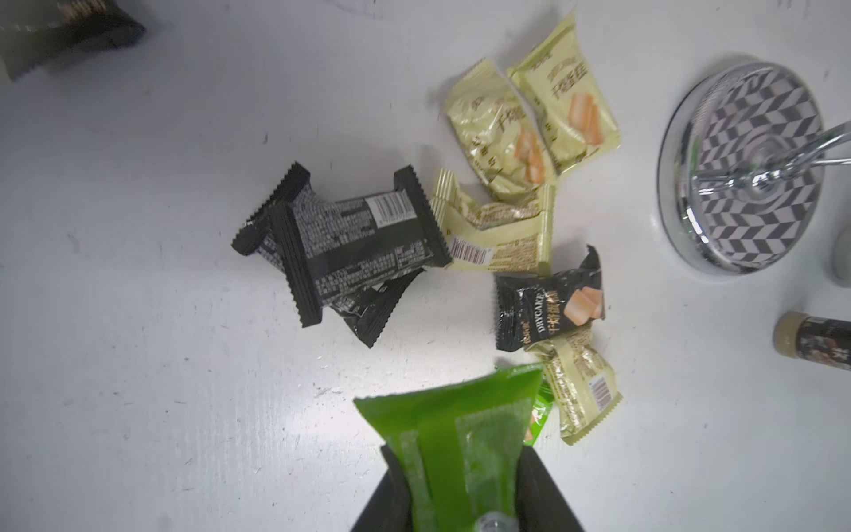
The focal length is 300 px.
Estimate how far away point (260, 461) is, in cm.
19.0
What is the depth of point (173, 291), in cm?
16.9
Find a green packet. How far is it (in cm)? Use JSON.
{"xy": [459, 492], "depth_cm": 8.2}
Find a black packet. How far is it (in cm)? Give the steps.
Pixel: (545, 305)
Edge pixels: (499, 315), (601, 281)
Size in the image = √((601 - 499)² + (315 - 281)²) = 108 px
Physical size ≈ 7.2 cm
Distance from the camera = focal length × physical size / size in the image = 300 × 7.2 / 108 = 20.0 cm
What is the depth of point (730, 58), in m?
0.251
